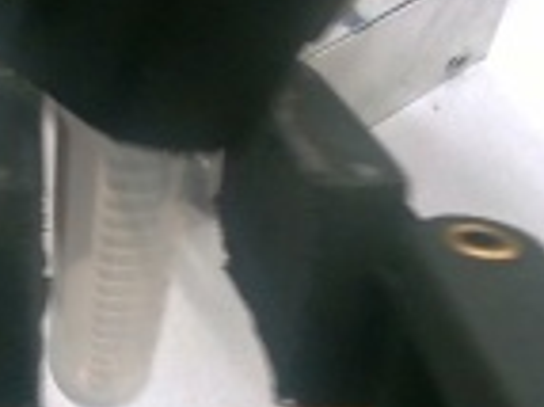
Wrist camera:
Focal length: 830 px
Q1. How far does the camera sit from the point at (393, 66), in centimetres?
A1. Its depth is about 23.2 centimetres.

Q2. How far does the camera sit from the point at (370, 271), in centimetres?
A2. Its depth is about 8.1 centimetres.

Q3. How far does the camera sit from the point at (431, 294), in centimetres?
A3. Its depth is about 7.3 centimetres.

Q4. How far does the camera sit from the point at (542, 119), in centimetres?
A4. Its depth is about 25.5 centimetres.

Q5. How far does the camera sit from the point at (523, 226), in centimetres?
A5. Its depth is about 23.3 centimetres.

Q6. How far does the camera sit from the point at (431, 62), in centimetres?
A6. Its depth is about 24.5 centimetres.

